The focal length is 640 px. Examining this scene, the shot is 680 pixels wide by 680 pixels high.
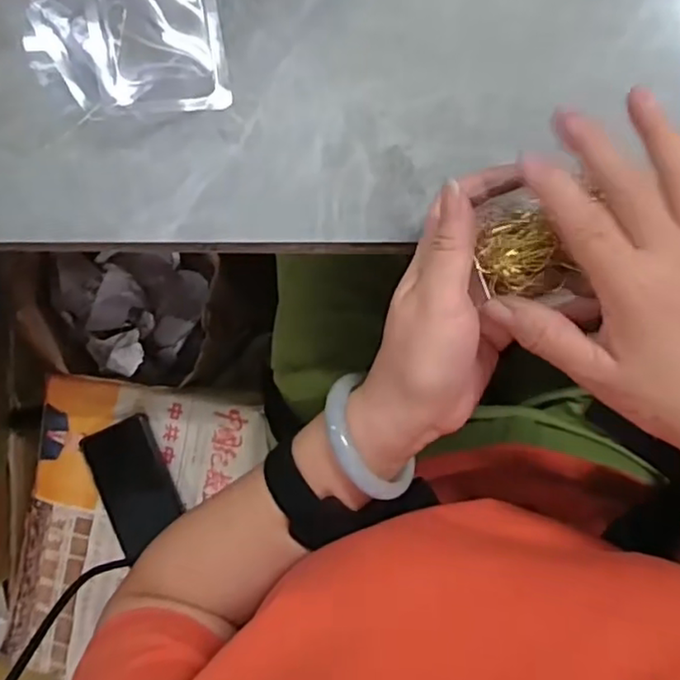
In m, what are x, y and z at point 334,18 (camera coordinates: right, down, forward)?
(-0.003, -0.187, 0.372)

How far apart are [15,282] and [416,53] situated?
51.5cm

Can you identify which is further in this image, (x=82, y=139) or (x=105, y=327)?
(x=105, y=327)

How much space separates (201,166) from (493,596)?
28.5cm

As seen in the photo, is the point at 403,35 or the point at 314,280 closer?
the point at 403,35

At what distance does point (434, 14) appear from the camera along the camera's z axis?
1.186 feet

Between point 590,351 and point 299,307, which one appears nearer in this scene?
point 590,351

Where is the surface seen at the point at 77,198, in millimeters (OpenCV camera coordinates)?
(-166, -89, 403)

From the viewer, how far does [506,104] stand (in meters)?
0.355

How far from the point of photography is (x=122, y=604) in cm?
35.1

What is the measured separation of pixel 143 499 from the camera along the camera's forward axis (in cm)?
68.2

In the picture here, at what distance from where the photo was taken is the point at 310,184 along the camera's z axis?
1.226ft

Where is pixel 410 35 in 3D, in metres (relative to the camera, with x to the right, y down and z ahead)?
(0.040, -0.174, 0.364)

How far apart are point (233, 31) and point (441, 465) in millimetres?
304

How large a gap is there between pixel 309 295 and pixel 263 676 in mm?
332

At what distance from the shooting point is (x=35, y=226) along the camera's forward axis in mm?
409

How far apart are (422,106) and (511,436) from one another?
0.236 m

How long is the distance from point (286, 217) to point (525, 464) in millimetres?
225

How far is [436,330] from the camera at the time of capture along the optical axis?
0.954ft

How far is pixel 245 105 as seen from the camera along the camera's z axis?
0.381m

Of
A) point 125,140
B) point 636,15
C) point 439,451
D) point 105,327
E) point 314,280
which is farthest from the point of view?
point 105,327

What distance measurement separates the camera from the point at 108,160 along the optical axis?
398 millimetres

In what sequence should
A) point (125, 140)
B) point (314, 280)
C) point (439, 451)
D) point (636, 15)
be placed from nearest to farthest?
point (636, 15), point (125, 140), point (439, 451), point (314, 280)
